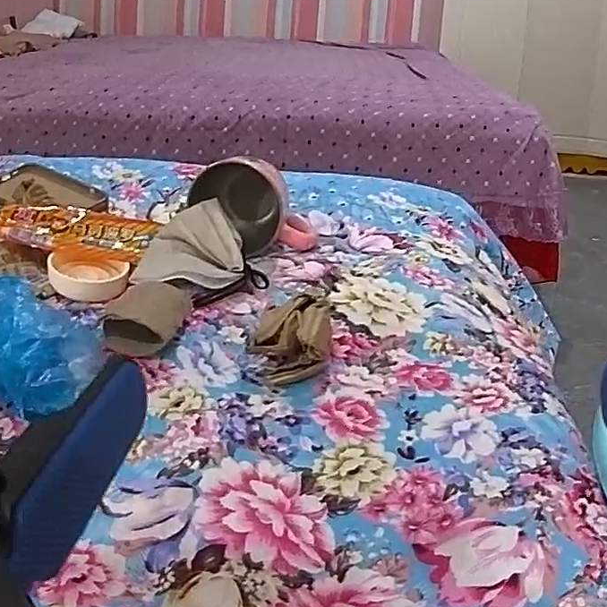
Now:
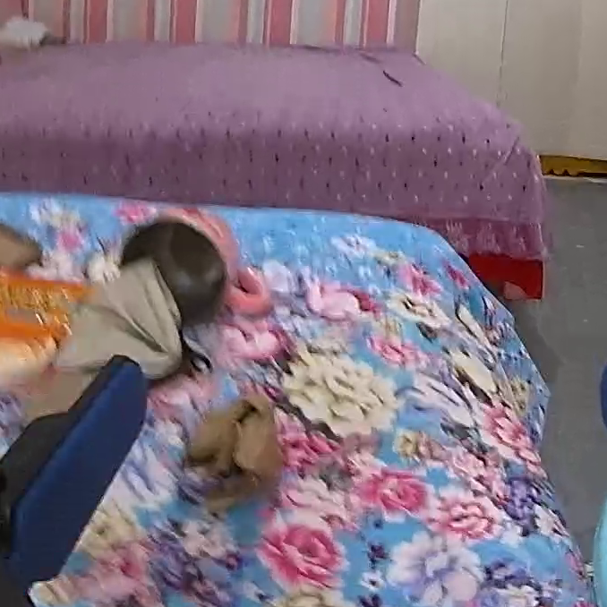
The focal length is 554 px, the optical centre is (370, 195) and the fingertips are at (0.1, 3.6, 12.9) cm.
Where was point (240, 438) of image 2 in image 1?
[301, 320]
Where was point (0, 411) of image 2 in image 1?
[80, 318]
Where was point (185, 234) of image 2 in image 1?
[247, 176]
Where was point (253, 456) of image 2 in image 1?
[312, 334]
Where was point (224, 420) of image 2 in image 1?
[286, 309]
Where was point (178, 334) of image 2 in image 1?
[241, 255]
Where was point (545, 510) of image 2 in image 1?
[552, 398]
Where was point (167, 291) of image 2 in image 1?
[231, 223]
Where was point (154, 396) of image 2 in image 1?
[219, 306]
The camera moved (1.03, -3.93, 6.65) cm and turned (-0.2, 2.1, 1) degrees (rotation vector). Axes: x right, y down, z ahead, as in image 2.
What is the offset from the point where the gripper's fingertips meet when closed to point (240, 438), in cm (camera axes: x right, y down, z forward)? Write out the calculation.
Match in image 1: (301, 320)
Lens distortion: too large to triangulate
Estimated depth ≈ 21.8 cm
Right of the camera ≈ -5.6 cm
Down from the camera ≈ 10.5 cm
Offset = (right, down, depth) - fingertips = (-5.6, 10.5, 21.8) - (0.1, 3.6, 12.9) = (-5.7, 6.9, 8.9) cm
Is that point where the fingertips would close? no
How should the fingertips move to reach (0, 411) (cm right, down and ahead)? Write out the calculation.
Match in image 1: (80, 318)
Lens distortion: too large to triangulate
Estimated depth ≈ 24.2 cm
Right of the camera ≈ -20.8 cm
Down from the camera ≈ 12.2 cm
Offset = (right, down, depth) - fingertips = (-20.8, 12.2, 24.2) - (0.1, 3.6, 12.9) = (-20.9, 8.6, 11.3) cm
Is that point where the fingertips would close? no
